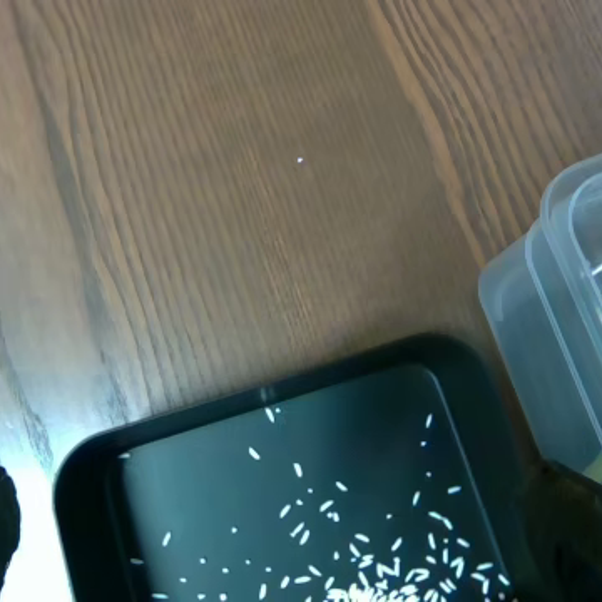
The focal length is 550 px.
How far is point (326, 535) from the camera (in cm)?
25.3
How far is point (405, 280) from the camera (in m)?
0.276
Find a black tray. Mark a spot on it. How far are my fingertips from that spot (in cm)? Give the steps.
Where the fingertips would meet: pixel (259, 495), depth ~ 9.5 cm
Black tray: pixel (166, 477), depth ~ 25.7 cm
Forward = object depth - fingertip depth = 25.7 - 9.5 = 16.2 cm
Right of the fingertips ~ -4.6 cm
Down from the fingertips ~ 4.9 cm
Straight-line distance = sqrt(forward**2 + right**2 + down**2) = sqrt(16.2**2 + (-4.6)**2 + 4.9**2) = 17.5 cm
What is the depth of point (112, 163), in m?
0.289
